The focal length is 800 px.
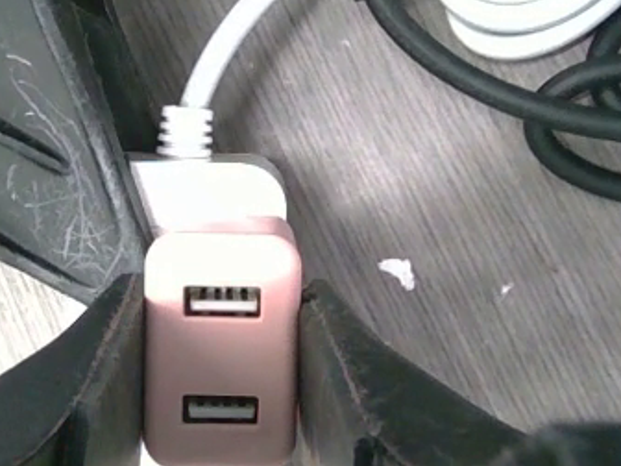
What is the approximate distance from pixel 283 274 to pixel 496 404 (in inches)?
4.15

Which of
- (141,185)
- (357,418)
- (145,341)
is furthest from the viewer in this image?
(141,185)

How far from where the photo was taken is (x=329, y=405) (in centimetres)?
9.7

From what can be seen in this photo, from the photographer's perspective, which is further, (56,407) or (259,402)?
(259,402)

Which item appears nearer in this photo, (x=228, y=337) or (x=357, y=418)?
(x=357, y=418)

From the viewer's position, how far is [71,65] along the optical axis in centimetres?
14.8

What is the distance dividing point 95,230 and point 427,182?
93 mm

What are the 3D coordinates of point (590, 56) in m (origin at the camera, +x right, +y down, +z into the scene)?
(0.068, -0.044, 0.201)

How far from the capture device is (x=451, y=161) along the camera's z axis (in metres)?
0.214

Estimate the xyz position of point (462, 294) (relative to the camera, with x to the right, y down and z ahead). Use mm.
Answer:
(39, 16, 214)

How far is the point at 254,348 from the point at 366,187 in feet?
0.316

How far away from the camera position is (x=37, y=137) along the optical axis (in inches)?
6.16

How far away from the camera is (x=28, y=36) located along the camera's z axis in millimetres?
150

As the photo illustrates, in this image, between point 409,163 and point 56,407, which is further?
point 409,163

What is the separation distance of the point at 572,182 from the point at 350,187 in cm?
5.6

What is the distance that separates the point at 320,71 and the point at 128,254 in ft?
0.283

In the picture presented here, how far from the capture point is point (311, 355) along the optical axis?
0.116 metres

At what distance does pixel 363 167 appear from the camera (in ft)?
0.714

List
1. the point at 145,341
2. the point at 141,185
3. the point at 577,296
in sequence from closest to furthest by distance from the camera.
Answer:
the point at 145,341 < the point at 141,185 < the point at 577,296

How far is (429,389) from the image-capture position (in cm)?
9.3

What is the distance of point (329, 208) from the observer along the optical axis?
219mm

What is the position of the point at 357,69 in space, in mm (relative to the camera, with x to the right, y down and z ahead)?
(12, -44, 217)

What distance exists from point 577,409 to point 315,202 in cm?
8.5
